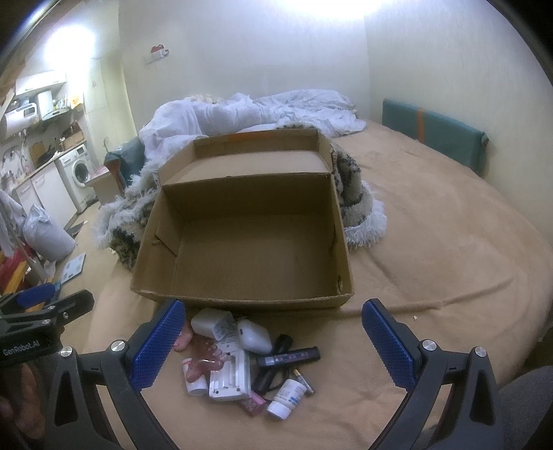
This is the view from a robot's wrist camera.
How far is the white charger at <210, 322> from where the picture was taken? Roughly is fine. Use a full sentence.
From where the picture was taken, the white charger at <210, 322> is about 10 in away.
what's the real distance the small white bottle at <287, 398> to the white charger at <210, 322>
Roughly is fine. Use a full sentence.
A string stretched from the small white bottle at <287, 398> to the white charger at <210, 322> would measure 5 in.
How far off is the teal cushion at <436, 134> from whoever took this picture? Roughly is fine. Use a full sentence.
The camera sees the teal cushion at <436, 134> at a depth of 33 in.
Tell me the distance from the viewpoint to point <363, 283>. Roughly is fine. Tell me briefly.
Point <363, 283> appears at a camera distance of 13 in.
